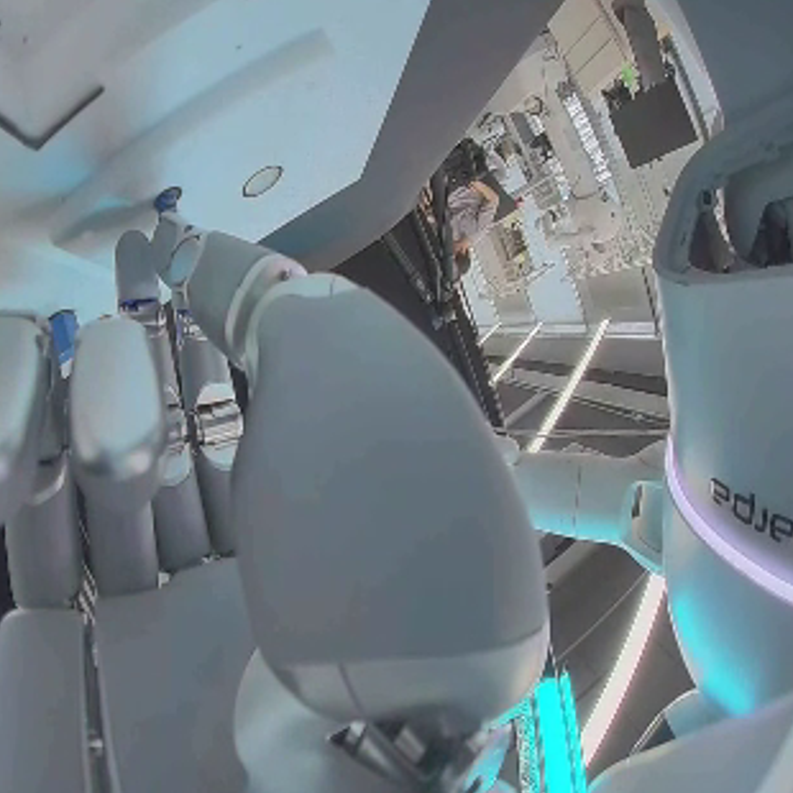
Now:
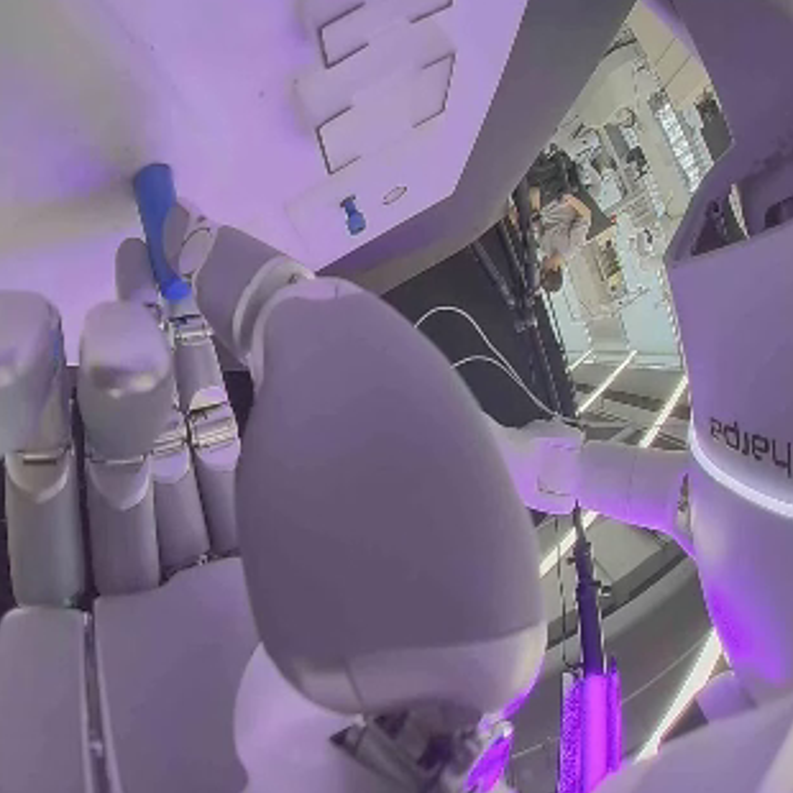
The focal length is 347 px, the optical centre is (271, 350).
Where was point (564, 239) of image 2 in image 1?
[471, 223]
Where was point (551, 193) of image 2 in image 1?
[458, 179]
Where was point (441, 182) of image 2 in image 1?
[343, 163]
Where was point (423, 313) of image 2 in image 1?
hidden
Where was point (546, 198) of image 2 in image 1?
[453, 184]
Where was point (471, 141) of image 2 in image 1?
[389, 98]
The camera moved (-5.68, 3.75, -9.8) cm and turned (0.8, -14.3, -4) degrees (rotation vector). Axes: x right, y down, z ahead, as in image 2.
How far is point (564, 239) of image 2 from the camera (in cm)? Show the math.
Match in image 1: (471, 223)
Lens distortion: too large to triangulate
Depth ≈ 217.0 cm
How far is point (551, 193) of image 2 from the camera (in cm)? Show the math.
Match in image 1: (458, 179)
Lens distortion: too large to triangulate
Depth ≈ 202.4 cm
